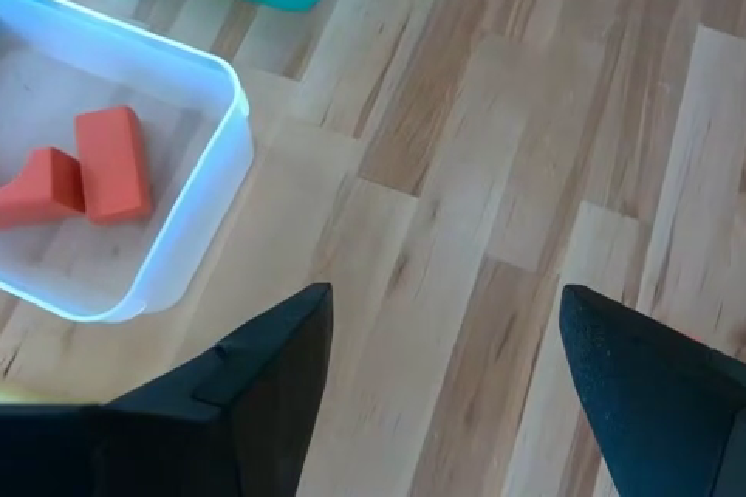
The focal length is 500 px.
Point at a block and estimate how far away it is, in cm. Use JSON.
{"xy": [109, 132], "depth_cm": 26.3}
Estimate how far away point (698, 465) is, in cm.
6.6
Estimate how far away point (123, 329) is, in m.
0.254
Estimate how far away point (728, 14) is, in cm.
32.2
